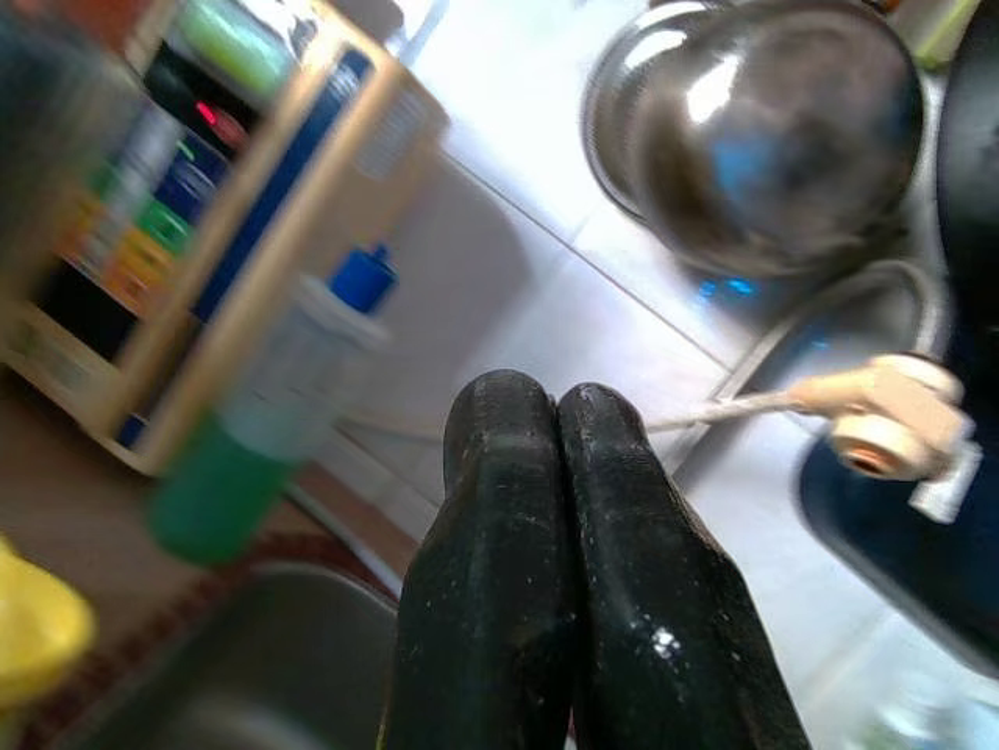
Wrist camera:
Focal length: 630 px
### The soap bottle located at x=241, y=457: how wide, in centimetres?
Approx. 6 centimetres

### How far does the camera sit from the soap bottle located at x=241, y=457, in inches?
Approx. 13 inches

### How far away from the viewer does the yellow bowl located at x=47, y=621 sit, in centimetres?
Approx. 21 centimetres

